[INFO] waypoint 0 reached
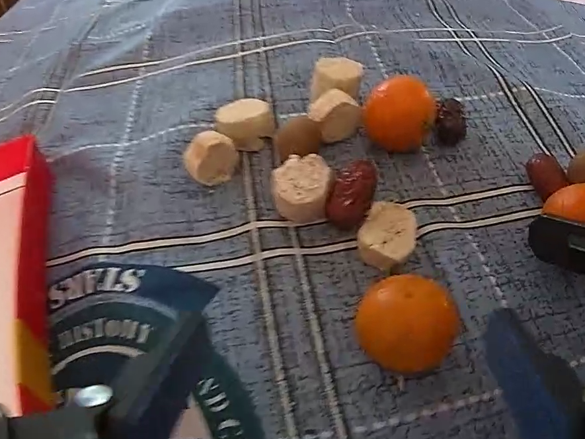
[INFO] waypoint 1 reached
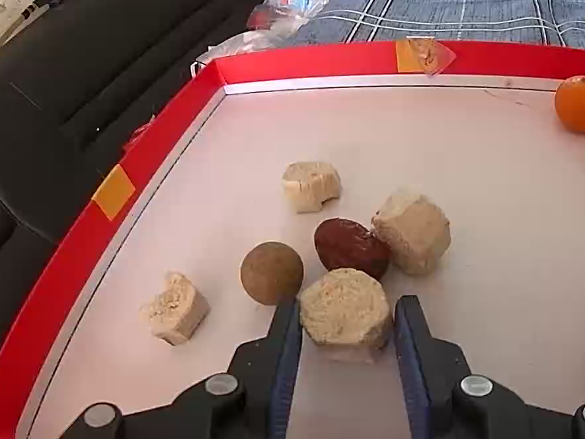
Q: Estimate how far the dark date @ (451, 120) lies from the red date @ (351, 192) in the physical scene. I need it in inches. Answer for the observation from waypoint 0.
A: Straight line: 3 inches.
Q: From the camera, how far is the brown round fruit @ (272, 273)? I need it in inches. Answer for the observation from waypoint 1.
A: Looks like 5 inches.
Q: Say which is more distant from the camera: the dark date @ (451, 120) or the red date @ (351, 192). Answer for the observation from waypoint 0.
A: The dark date is the farther one.
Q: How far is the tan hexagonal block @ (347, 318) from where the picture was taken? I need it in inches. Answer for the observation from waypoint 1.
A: 5 inches, roughly.
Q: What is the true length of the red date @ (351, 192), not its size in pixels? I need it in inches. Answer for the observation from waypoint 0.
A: 1 inch.
